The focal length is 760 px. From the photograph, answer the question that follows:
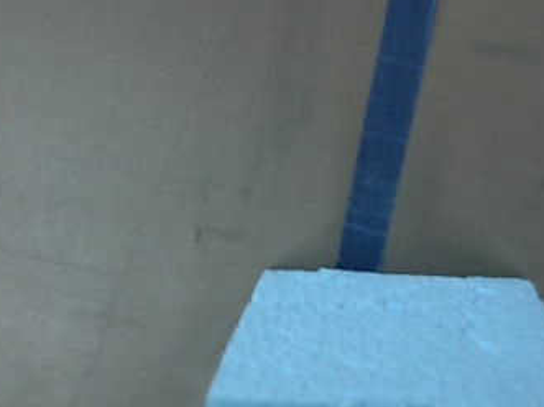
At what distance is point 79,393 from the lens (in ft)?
0.621

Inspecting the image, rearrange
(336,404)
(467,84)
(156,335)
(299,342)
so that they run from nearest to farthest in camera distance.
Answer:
(336,404) → (299,342) → (467,84) → (156,335)

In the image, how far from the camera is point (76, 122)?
0.563ft

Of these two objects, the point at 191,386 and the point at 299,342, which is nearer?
the point at 299,342

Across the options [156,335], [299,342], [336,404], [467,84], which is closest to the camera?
[336,404]

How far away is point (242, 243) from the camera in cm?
17.3

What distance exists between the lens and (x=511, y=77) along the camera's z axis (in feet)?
0.507

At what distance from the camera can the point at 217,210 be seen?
0.564 ft

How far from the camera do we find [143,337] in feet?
0.600

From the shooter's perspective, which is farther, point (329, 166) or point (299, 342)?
point (329, 166)

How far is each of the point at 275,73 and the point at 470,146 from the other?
4.4 cm

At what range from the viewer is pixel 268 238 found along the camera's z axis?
17.2 cm

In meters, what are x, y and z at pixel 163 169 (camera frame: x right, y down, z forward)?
(-0.024, -0.007, 0.171)

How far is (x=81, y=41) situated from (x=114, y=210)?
38mm

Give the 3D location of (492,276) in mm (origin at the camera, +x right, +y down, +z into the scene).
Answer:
(48, 16, 166)

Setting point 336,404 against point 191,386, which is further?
point 191,386

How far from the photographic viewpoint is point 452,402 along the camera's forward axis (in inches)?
4.48

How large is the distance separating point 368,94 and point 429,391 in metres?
0.068

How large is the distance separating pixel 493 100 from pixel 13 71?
103 millimetres

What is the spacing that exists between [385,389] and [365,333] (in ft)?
0.067

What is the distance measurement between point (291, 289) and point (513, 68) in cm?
6.5

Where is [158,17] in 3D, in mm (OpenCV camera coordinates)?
(-24, -39, 163)

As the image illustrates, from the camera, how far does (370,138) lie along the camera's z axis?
0.162 metres
